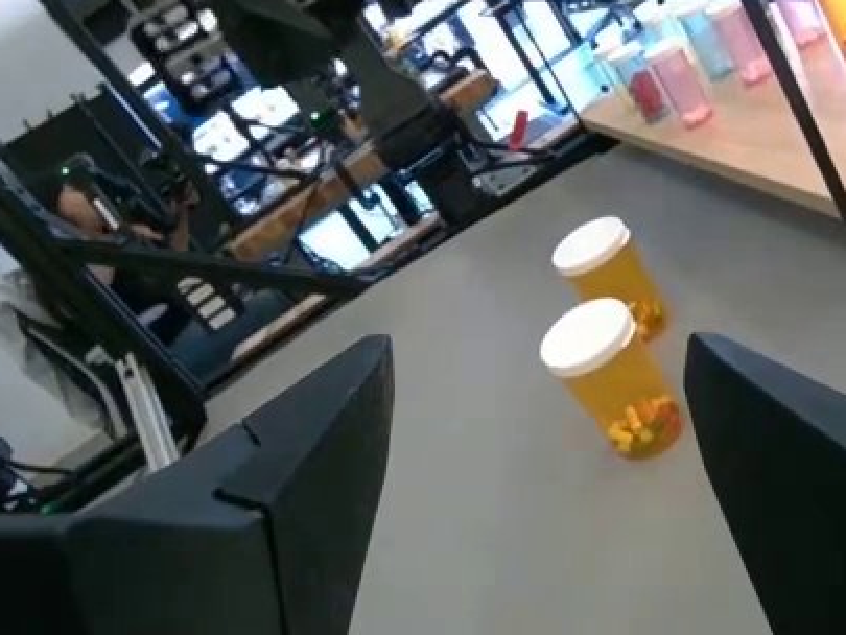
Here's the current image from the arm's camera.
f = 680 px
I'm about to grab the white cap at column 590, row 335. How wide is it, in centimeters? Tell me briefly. I'd put it at 4.6cm.
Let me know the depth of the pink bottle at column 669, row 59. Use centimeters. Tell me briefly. Looks like 50.4cm.
